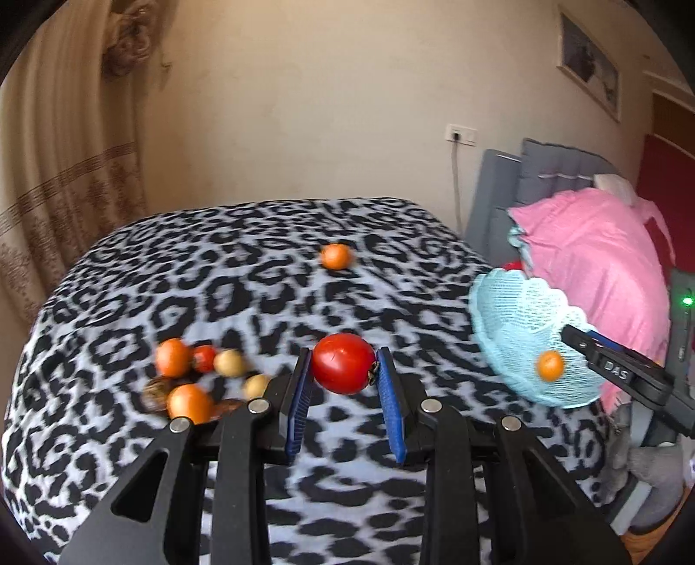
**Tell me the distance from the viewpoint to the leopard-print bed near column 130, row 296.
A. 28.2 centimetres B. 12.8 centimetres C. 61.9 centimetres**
A. 28.2 centimetres

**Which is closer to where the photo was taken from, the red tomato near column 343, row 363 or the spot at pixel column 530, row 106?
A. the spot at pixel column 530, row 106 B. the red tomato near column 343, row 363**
B. the red tomato near column 343, row 363

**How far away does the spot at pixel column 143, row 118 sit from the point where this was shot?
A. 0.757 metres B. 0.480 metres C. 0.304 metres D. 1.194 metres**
A. 0.757 metres

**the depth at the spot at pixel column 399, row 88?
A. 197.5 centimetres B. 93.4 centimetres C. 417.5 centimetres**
B. 93.4 centimetres

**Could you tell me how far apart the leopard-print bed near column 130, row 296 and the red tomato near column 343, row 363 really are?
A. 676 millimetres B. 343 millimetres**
B. 343 millimetres

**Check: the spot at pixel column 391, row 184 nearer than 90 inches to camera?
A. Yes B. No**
A. Yes

